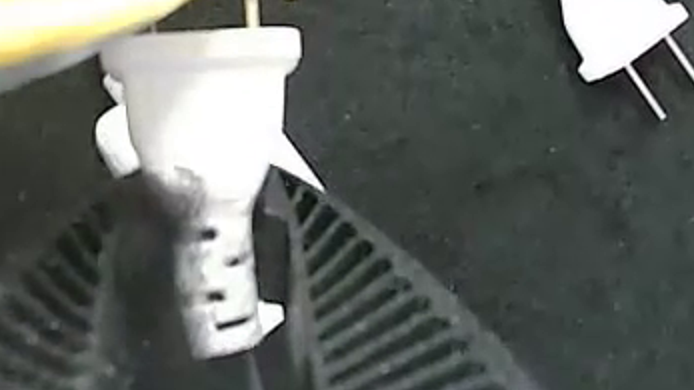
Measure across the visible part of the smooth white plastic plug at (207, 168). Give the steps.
True size ~ 4.2 cm
Opposite edges: (200, 32), (218, 354)
Apparent size = sqrt((218 - 200)**2 + (354 - 32)**2) = 323 px
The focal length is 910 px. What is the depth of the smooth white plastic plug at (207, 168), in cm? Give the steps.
Distance from the camera = focal length * true size / apparent size = 910 * 4.2 / 323 = 11.8 cm
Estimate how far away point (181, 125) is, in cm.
11.0
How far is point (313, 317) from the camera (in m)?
0.10
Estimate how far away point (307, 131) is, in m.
0.19
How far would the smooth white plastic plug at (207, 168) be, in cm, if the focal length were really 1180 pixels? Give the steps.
Distance from the camera = focal length * true size / apparent size = 1180 * 4.2 / 323 = 15.3 cm
